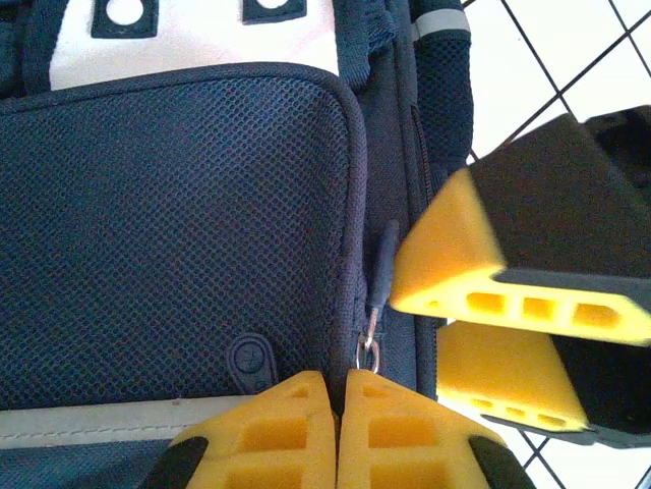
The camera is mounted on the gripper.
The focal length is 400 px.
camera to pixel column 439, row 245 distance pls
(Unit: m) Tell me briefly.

In camera coordinates, pixel column 439, row 245 has a depth of 0.102 meters.

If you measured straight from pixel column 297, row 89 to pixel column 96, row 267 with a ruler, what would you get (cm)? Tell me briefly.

Taking depth into account, pixel column 297, row 89 and pixel column 96, row 267 are 8.6 centimeters apart.

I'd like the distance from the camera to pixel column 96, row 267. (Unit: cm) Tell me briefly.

Pixel column 96, row 267 lies at roughly 12.9 centimeters from the camera.

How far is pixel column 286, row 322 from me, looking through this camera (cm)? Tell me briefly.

Pixel column 286, row 322 sits 11.0 centimeters from the camera.

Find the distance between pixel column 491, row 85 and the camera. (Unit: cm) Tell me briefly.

In camera coordinates, pixel column 491, row 85 has a depth of 30.2 centimeters.

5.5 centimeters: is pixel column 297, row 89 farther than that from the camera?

yes

